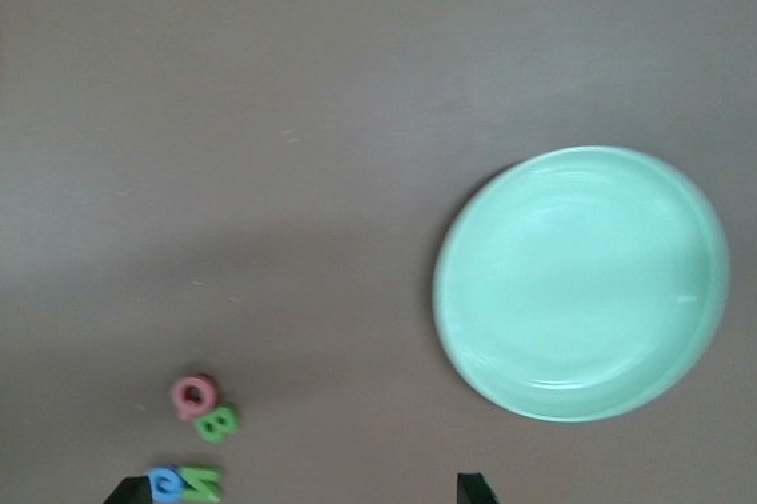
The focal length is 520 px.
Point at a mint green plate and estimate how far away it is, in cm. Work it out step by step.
Position in the image: (580, 279)
Endpoints: (435, 284), (727, 284)
Span in pixels = 727 - 435 = 292 px
Physical span ≈ 20.3 cm
Depth = focal length * physical span / span in pixels = 520 * 20.3 / 292 = 36.2 cm
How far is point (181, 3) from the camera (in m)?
0.356
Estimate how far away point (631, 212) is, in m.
0.370
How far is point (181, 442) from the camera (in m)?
0.424
